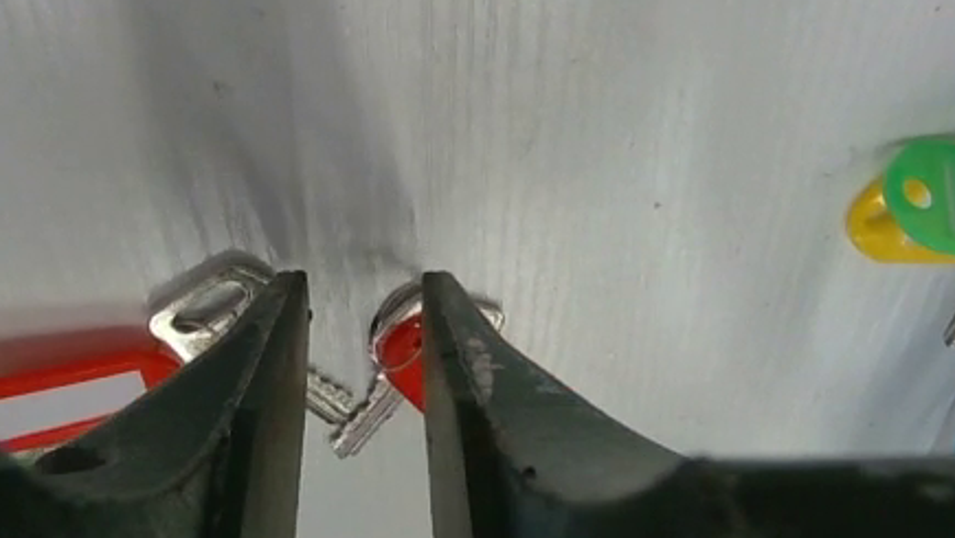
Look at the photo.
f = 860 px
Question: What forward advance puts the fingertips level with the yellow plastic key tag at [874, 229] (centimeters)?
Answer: The remaining forward travel before the fingers are even with the yellow plastic key tag at [874, 229] is 1.6 cm.

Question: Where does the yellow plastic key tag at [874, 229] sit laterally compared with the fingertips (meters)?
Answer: Centering the tool tip on the yellow plastic key tag at [874, 229] calls for a sideways translation of 0.100 m right.

